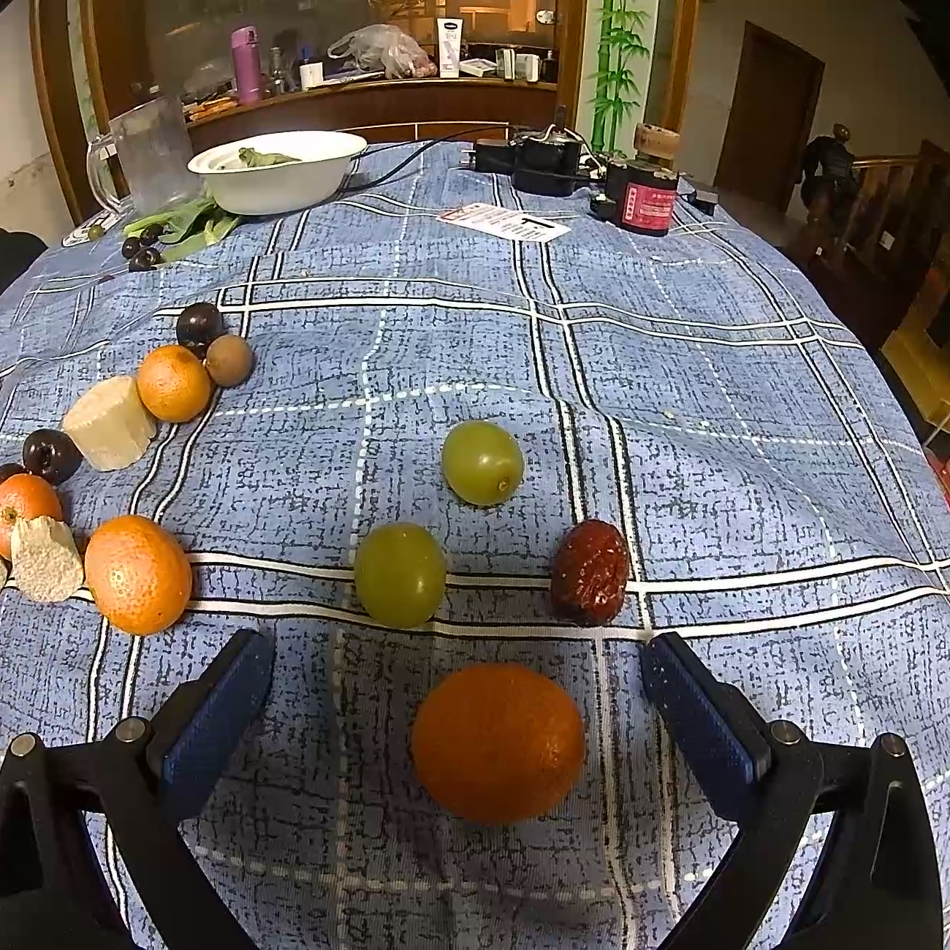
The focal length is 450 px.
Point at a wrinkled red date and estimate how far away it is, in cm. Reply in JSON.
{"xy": [589, 562], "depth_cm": 11.0}
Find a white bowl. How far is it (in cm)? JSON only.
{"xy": [277, 171], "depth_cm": 23.9}
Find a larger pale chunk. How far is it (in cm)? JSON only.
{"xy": [109, 422], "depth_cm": 13.2}
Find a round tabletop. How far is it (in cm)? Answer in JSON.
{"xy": [719, 410], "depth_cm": 16.6}
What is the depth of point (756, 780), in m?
0.053
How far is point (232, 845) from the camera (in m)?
0.077
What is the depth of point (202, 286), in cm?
22.5
